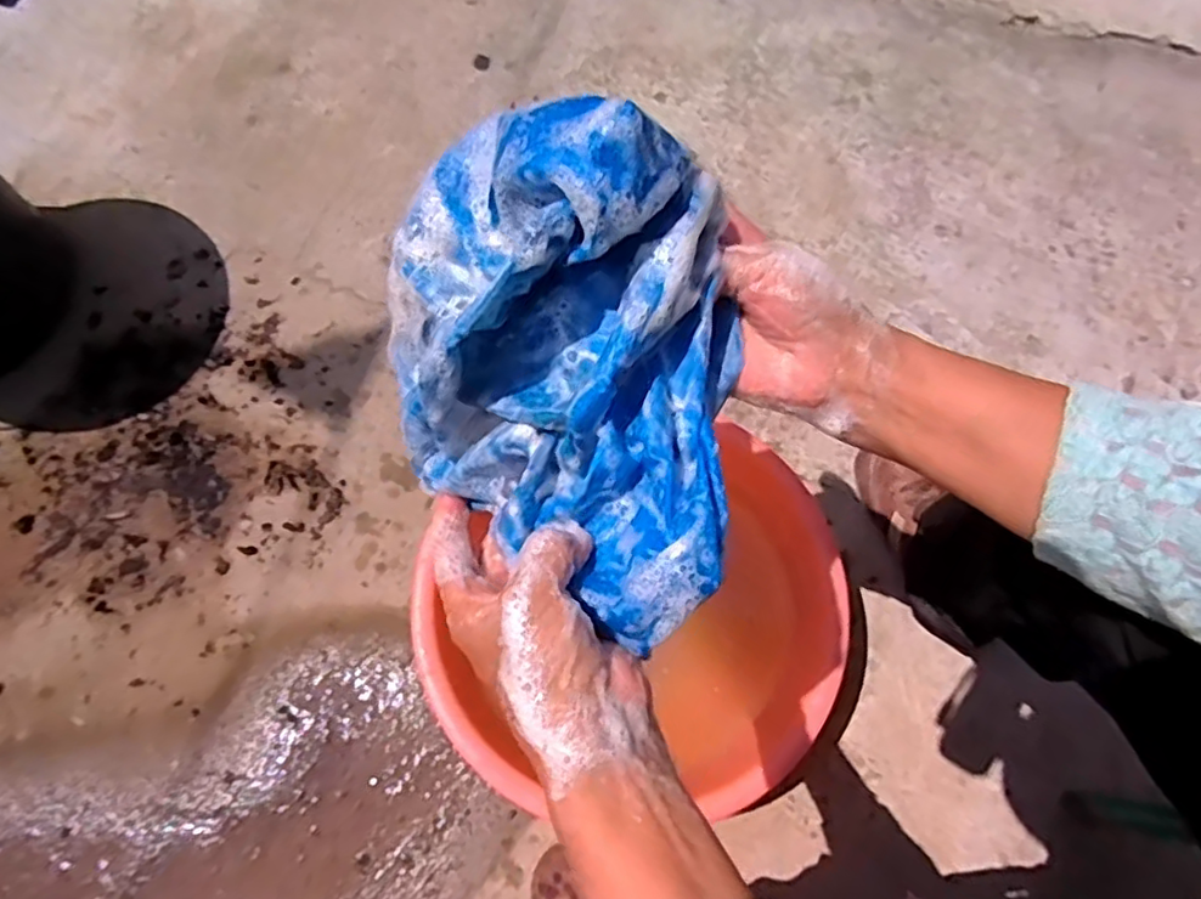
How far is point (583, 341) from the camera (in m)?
0.245
